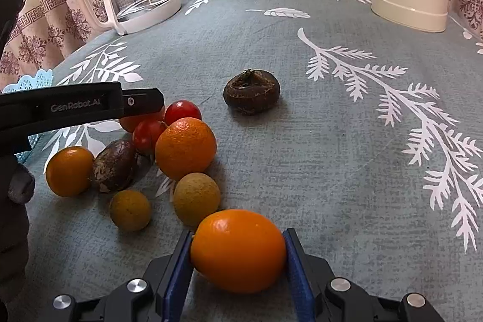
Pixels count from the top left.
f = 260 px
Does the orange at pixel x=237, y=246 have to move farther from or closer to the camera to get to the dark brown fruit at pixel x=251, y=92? Farther
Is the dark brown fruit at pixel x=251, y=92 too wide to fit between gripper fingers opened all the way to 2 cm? Yes
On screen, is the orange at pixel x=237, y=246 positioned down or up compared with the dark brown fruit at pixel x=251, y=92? Down
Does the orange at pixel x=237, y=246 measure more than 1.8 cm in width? Yes
